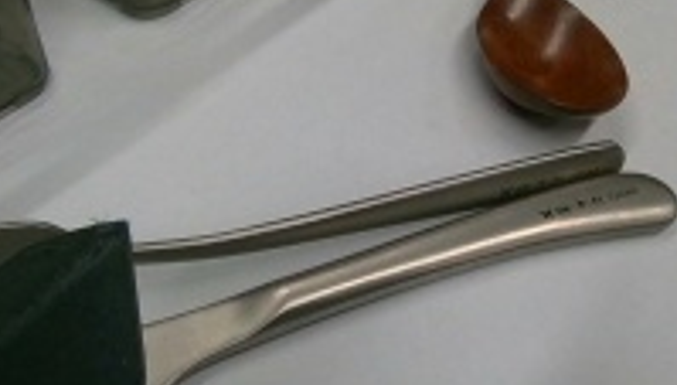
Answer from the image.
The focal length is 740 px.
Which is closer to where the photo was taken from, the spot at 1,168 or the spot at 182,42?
the spot at 1,168
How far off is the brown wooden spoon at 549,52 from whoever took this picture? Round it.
8 inches
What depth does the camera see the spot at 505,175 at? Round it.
7 inches
